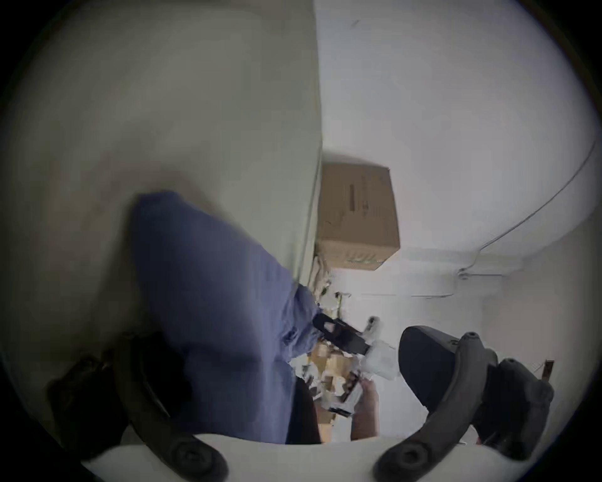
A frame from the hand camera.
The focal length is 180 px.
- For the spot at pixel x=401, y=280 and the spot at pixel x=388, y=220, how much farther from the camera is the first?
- The spot at pixel x=401, y=280 is 199.5 centimeters farther back.
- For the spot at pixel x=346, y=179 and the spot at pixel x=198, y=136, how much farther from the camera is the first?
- The spot at pixel x=346, y=179 is 99.1 centimeters farther back.
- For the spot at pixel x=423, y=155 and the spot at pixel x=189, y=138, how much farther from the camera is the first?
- The spot at pixel x=423, y=155 is 83.6 centimeters farther back.
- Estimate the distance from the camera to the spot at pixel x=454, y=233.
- Approximately 171.5 centimeters.
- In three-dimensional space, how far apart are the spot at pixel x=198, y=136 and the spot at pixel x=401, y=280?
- I'd say 355.2 centimeters.
